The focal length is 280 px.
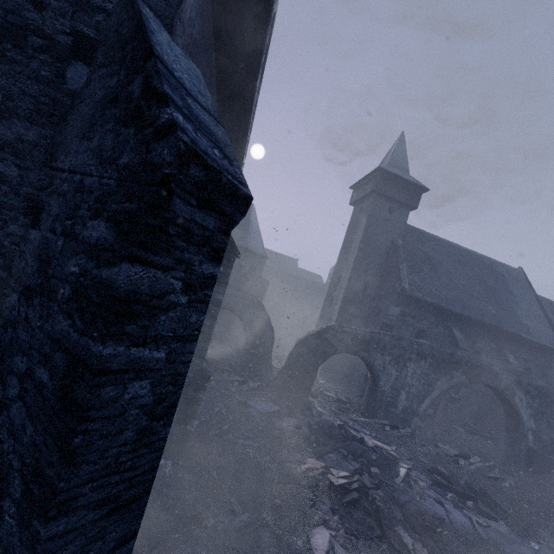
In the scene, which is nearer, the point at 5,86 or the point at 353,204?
the point at 5,86

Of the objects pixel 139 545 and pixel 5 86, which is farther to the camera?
pixel 139 545

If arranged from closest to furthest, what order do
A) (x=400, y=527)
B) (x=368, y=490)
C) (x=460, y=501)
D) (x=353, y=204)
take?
(x=400, y=527) < (x=368, y=490) < (x=460, y=501) < (x=353, y=204)

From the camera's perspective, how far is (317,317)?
133 feet

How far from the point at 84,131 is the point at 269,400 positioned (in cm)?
1096

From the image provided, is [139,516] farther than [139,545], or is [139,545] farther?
[139,545]

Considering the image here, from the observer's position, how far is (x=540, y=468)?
13594 millimetres

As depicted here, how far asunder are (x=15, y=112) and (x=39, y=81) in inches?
11.9

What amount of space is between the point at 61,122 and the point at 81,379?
2021 millimetres

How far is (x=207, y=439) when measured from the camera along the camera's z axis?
7047 mm

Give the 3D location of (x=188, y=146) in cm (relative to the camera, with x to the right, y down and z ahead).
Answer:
(-47, -68, 145)

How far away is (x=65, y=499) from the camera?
137 cm

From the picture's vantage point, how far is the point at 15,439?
161 cm

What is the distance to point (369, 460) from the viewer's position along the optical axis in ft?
27.5

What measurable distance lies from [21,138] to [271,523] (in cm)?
664

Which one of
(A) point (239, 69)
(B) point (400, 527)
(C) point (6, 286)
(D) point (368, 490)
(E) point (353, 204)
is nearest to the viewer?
(C) point (6, 286)

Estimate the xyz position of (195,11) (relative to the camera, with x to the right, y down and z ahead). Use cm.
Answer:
(-81, -261, 273)

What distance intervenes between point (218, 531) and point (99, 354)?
17.4 ft

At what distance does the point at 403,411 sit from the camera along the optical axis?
13008mm

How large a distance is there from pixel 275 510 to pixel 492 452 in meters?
14.9

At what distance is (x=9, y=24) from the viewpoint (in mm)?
2131

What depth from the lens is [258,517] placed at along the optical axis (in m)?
5.41

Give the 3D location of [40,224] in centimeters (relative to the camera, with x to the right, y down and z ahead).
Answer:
(-176, -39, 206)
